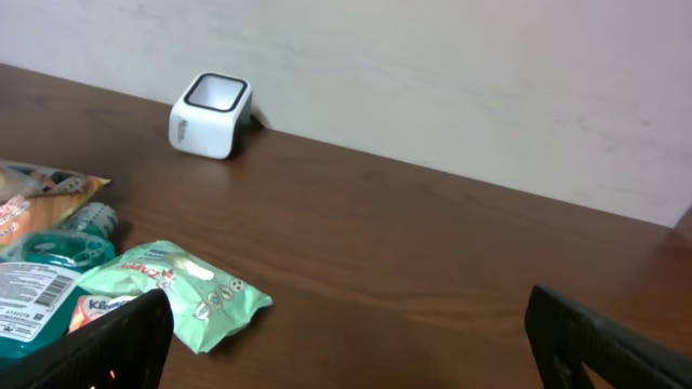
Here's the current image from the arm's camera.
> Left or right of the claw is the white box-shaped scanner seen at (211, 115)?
left
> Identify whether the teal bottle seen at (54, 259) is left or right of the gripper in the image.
left
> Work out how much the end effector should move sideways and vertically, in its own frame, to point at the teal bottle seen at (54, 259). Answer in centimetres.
21 left and 8 down
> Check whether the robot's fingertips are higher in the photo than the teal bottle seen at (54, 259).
no
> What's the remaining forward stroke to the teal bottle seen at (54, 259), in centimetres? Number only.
13
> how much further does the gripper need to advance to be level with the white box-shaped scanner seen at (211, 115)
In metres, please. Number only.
0.39
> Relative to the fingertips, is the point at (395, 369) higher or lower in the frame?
lower
